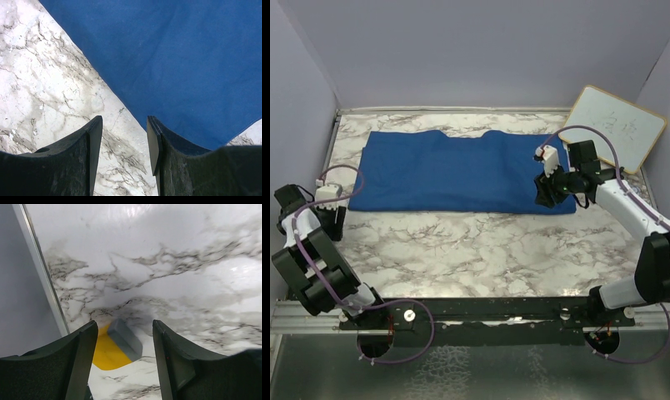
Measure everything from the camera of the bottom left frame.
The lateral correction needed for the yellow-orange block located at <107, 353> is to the left.
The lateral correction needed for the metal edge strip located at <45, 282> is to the left.
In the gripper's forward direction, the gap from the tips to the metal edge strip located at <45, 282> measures 1.8 in.
